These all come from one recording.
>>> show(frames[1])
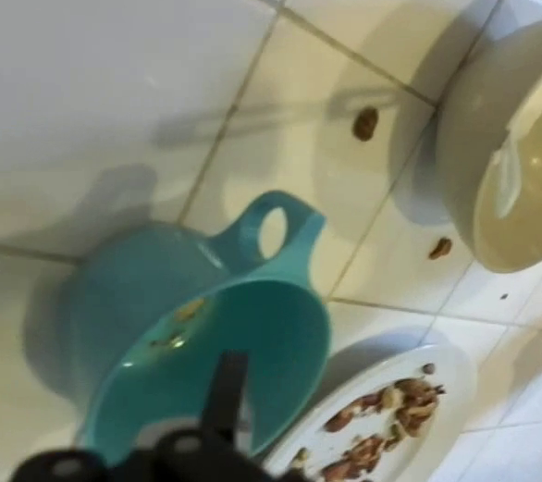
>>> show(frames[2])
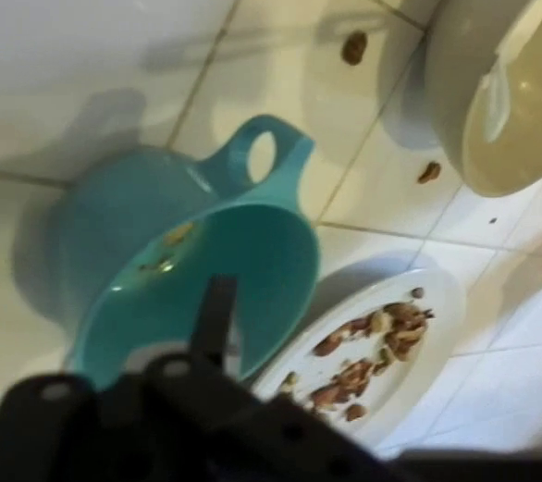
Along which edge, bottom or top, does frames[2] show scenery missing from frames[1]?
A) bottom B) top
A

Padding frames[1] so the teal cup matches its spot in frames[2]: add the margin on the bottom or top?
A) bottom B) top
A

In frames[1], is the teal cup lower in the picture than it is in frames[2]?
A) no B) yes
B

